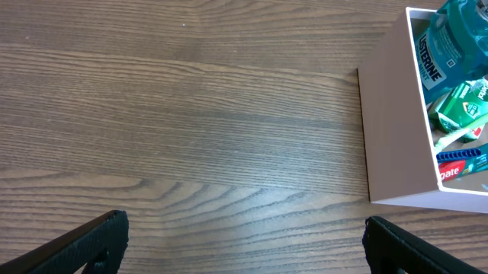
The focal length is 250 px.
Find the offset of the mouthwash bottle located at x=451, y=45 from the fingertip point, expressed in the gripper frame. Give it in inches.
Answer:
7.1 to the right / 2.0 up / 6.2 forward
